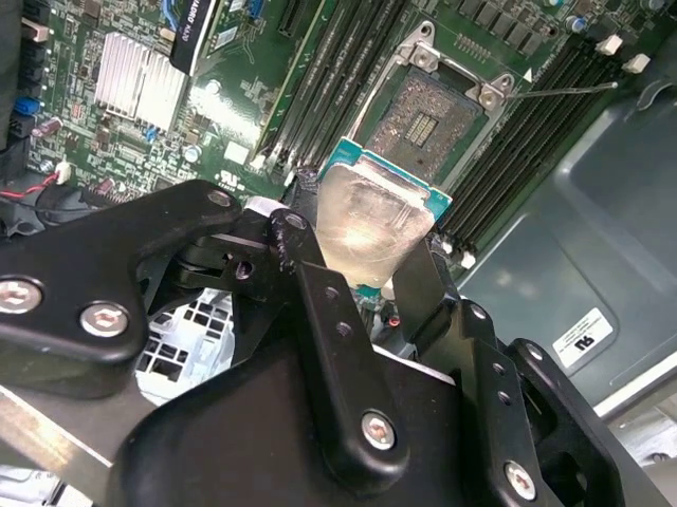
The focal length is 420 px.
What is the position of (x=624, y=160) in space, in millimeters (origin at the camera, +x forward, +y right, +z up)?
(227, 158, 50)

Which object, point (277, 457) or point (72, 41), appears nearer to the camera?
point (277, 457)

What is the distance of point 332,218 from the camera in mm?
142

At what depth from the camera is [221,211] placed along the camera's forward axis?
0.328ft

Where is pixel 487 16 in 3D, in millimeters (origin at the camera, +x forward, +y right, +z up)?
(219, 79, 124)

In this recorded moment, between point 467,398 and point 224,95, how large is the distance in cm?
22.3

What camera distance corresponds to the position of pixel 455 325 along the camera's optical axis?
0.114m

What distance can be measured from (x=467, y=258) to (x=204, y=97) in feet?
0.653

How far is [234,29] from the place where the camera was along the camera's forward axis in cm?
19.8

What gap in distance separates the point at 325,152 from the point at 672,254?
0.609 ft

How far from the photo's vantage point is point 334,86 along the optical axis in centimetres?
24.1

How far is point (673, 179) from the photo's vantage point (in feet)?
0.644

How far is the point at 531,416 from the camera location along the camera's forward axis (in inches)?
4.07

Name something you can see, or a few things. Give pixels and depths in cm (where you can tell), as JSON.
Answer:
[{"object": "thin wire lever", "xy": [561, 91]}, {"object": "cpu", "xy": [370, 217], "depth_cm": 14.3}]

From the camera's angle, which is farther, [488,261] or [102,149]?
[488,261]

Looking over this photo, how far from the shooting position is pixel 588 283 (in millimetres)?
214

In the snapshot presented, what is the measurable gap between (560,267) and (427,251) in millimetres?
132

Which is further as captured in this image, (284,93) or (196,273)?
(284,93)
